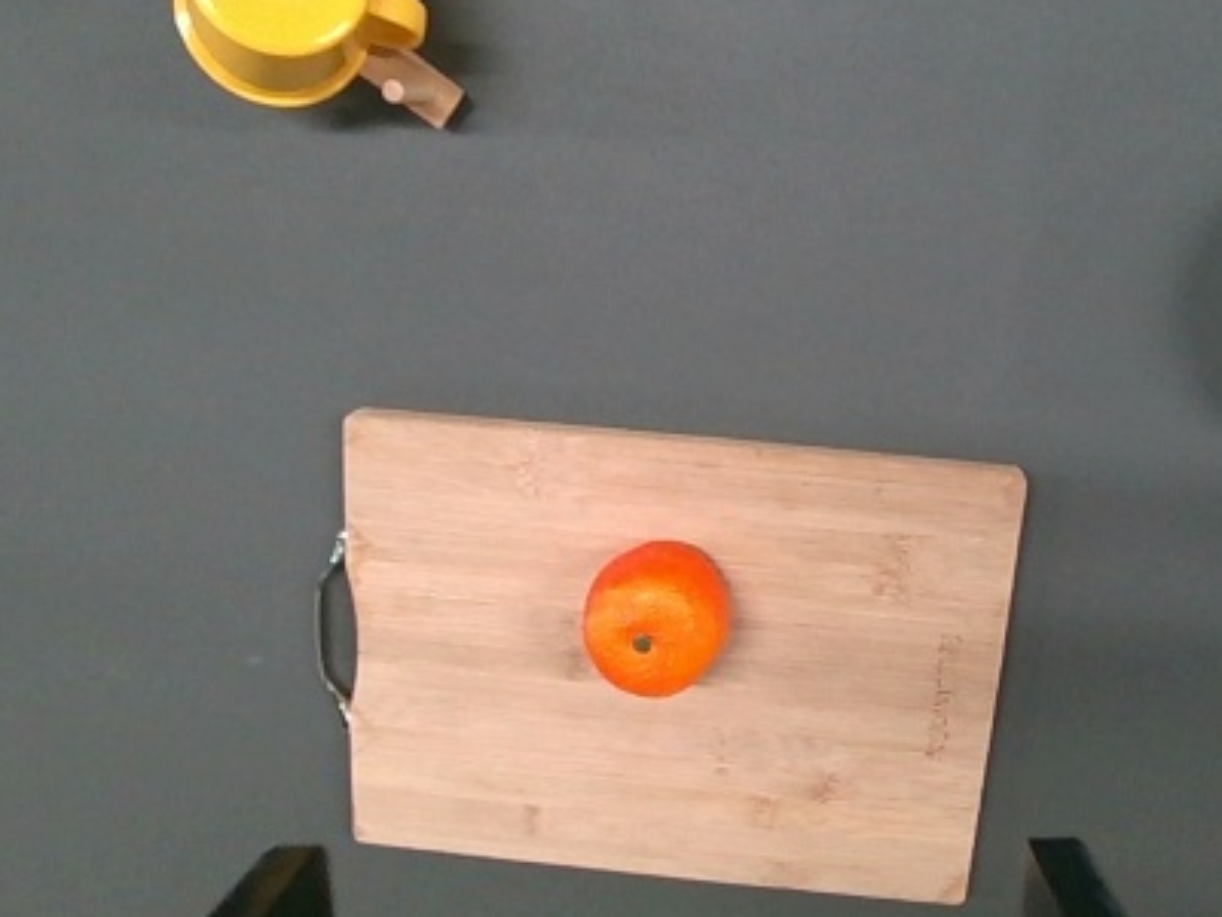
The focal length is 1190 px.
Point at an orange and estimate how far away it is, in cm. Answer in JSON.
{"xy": [658, 603], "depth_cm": 52.5}
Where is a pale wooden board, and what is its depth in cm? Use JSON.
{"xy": [820, 765], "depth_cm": 60.5}
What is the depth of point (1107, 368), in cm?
55.8
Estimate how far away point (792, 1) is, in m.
0.524
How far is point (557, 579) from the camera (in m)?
0.587
